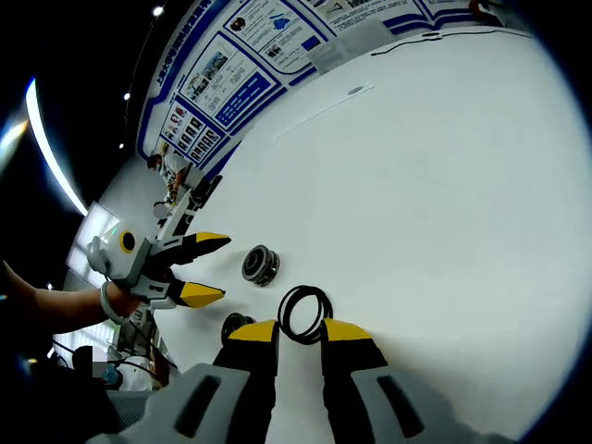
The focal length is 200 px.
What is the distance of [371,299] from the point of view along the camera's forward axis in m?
0.119

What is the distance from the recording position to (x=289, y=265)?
0.190 m

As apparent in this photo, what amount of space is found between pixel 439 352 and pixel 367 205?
131 millimetres

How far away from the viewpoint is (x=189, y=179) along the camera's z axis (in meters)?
2.164

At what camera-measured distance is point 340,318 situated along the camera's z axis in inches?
4.96

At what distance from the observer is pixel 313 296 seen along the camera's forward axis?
152 mm

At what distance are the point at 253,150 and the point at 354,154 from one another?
0.467 m

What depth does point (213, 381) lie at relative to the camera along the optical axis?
45 mm

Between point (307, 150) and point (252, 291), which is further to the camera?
point (307, 150)

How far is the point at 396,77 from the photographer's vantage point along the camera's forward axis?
270mm

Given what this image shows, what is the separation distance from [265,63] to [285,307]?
2336mm

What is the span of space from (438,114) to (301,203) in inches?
8.13

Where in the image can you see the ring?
[305,313]

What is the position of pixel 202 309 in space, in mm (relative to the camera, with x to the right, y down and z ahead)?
(-155, 127, 265)

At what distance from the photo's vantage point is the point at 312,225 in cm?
20.1

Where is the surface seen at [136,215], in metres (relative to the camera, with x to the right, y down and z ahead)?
(-3.568, -0.288, 3.173)

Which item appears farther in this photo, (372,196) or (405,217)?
(372,196)

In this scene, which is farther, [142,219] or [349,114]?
[142,219]
